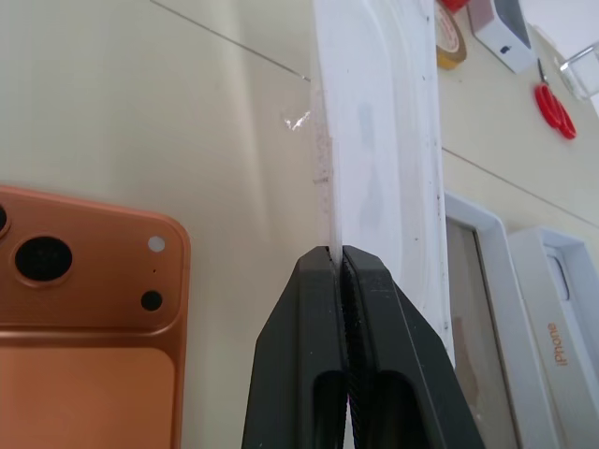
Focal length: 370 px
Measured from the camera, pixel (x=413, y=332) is 66 millimetres away.
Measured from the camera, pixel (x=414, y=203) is 153 millimetres away.
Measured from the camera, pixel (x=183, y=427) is 132 millimetres away.
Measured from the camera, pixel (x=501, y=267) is 280 millimetres away.
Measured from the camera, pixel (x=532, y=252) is 295 millimetres away.
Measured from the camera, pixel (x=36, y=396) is 106 millimetres away.
